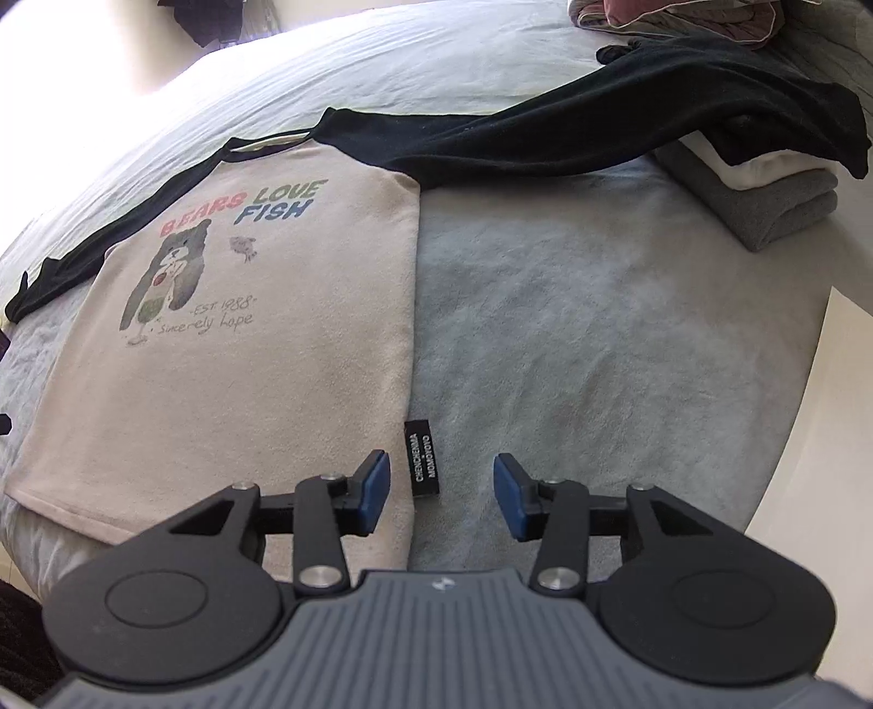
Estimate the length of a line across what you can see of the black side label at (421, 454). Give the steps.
Physical size ≈ 3.6 cm
Edge pixels: (416, 419), (427, 496)
Size in the image = √((427 − 416)² + (496 − 419)²) = 78 px
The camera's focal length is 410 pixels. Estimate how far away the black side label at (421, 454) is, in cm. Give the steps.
Depth = focal length × physical size / size in the image = 410 × 3.6 / 78 = 18.9 cm
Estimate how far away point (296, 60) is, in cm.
68.6
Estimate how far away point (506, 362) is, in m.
0.21
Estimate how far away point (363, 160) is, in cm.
34.2
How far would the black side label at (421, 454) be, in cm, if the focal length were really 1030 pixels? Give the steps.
Depth = focal length × physical size / size in the image = 1030 × 3.6 / 78 = 47.5 cm
